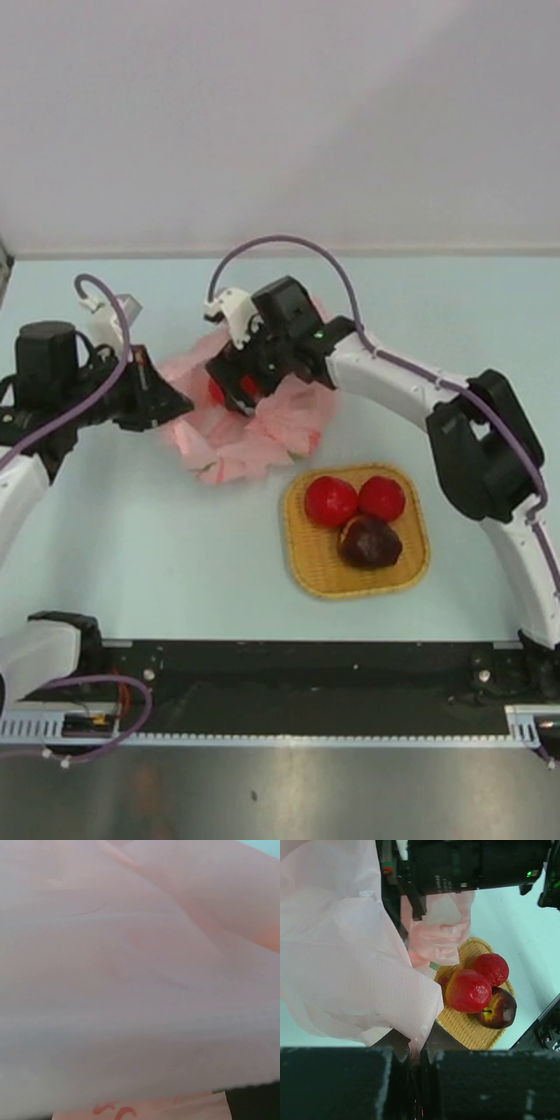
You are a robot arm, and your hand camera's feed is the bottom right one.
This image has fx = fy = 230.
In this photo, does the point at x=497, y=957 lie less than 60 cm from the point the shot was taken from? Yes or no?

yes

